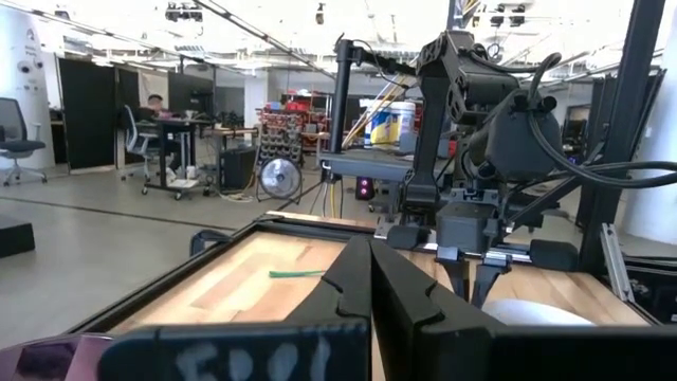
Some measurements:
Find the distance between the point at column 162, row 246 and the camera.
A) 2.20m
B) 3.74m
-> A
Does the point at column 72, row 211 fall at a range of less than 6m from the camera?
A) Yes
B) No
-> A
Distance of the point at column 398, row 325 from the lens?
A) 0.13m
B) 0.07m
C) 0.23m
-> B
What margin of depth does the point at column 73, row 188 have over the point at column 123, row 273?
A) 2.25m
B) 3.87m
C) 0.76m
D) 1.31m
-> D
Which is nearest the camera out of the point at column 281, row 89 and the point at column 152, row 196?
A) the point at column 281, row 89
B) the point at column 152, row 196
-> B
